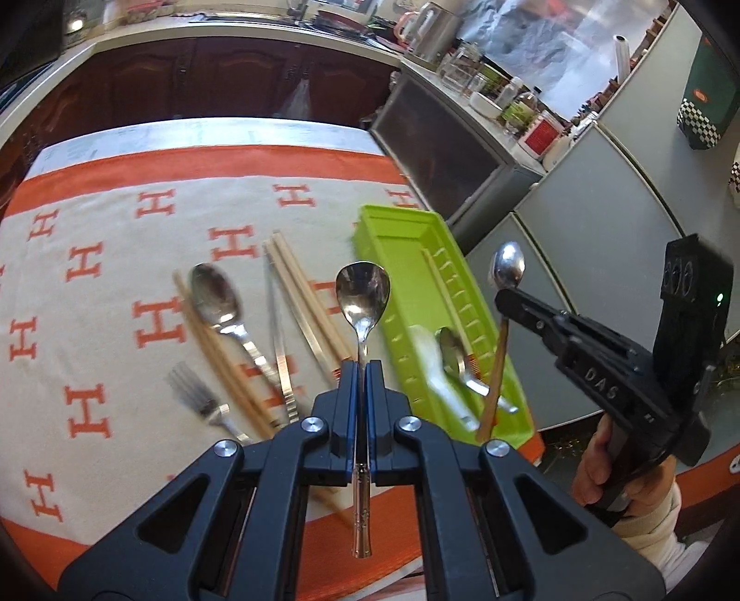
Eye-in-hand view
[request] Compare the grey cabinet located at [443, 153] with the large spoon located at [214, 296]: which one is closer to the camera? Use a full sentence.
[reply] Comparing the grey cabinet located at [443, 153] with the large spoon located at [214, 296], the nearer to the camera is the large spoon.
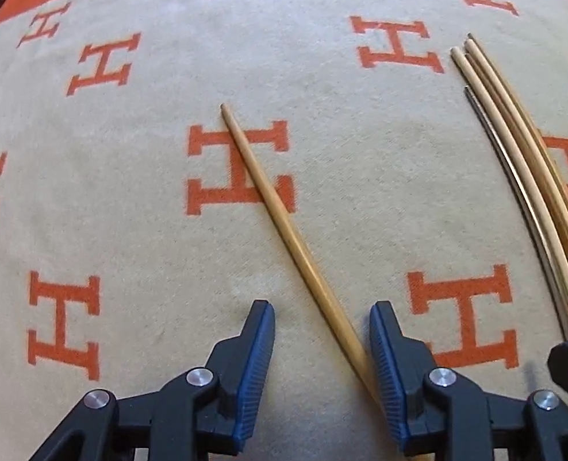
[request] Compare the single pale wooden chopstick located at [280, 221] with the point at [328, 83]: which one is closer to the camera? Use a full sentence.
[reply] Comparing the single pale wooden chopstick located at [280, 221] with the point at [328, 83], the nearer to the camera is the single pale wooden chopstick located at [280, 221].
